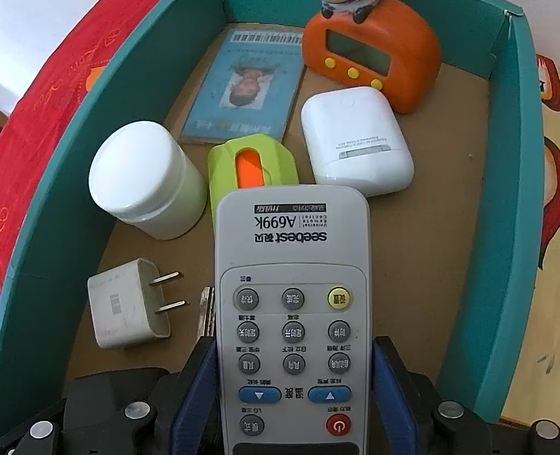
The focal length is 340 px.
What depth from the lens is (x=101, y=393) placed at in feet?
0.34

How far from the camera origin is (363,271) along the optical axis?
0.11m

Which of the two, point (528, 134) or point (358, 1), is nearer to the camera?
point (528, 134)

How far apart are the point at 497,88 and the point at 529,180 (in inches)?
3.20

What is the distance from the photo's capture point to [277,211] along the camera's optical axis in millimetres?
113

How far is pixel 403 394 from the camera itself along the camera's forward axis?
0.08 meters

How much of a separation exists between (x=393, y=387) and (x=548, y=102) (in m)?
0.20

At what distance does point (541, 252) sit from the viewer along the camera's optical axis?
0.13 m

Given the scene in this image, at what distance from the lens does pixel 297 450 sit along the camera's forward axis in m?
0.10

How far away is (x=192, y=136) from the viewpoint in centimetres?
17.2

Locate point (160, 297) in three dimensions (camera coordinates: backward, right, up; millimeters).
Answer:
(-145, -54, -31)

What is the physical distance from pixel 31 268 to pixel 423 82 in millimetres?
192

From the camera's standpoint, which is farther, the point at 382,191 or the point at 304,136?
the point at 304,136

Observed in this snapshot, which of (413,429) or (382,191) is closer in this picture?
(413,429)

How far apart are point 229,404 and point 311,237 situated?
0.06m

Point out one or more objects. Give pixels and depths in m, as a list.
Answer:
- white charger [130, 309]: 0.130 m
- grey remote [293, 327]: 0.107 m

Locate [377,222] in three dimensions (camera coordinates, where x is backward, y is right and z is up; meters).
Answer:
(-0.146, 0.043, 0.002)

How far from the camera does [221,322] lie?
108 mm
